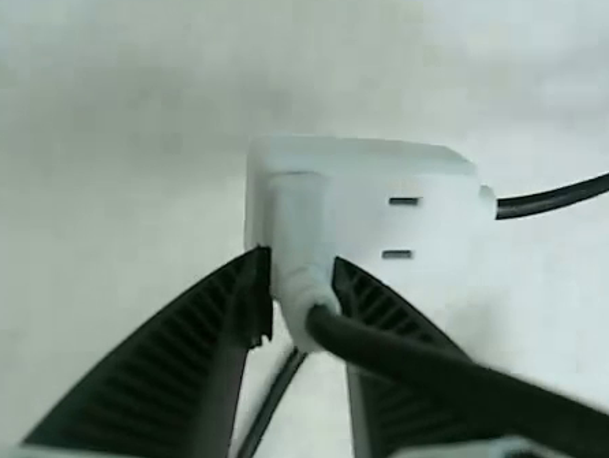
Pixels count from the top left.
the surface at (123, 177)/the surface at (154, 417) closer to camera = surface at (154, 417)
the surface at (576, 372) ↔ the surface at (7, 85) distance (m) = 0.197
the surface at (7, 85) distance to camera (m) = 0.171
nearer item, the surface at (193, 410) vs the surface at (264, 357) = surface at (193, 410)
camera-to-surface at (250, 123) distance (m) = 0.179
